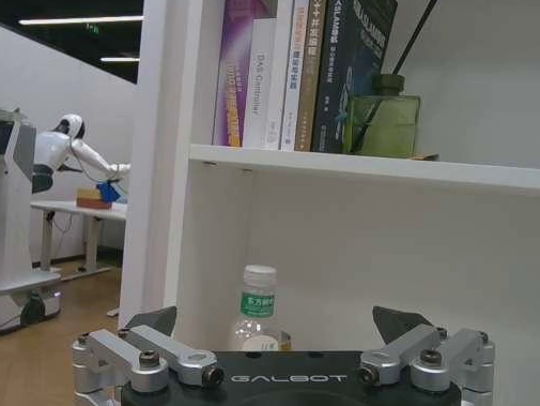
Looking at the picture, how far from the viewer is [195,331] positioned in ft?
1.823

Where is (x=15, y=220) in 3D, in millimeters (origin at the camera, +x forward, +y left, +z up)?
(2444, 1527, -102)

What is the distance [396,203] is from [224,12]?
1.205ft

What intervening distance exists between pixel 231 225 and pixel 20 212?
2.353 m

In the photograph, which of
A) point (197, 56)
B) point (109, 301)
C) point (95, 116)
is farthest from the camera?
point (95, 116)

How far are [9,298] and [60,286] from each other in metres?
1.118

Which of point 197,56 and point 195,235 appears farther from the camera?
point 195,235

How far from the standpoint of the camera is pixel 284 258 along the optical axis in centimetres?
70.5

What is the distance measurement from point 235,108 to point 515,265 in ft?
1.473

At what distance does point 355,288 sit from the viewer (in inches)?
26.42

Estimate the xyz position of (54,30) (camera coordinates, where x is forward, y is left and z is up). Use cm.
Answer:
(709.4, 369.7, 294.6)

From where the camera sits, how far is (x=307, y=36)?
1.662ft

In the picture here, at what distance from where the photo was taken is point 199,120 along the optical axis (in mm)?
513

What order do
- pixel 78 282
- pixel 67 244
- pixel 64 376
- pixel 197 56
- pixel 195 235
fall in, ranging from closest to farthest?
pixel 197 56, pixel 195 235, pixel 64 376, pixel 78 282, pixel 67 244

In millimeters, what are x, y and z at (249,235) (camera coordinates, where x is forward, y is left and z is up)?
(722, 36, -55)

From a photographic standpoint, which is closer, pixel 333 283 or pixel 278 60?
pixel 278 60

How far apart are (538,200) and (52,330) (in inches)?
107.92

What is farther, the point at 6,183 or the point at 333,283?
the point at 6,183

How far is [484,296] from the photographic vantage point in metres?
0.615

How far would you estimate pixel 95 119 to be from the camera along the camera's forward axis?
470.1 cm

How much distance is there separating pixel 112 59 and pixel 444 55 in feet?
23.830

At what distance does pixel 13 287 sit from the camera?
2414mm

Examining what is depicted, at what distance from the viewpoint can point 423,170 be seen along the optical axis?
427 millimetres
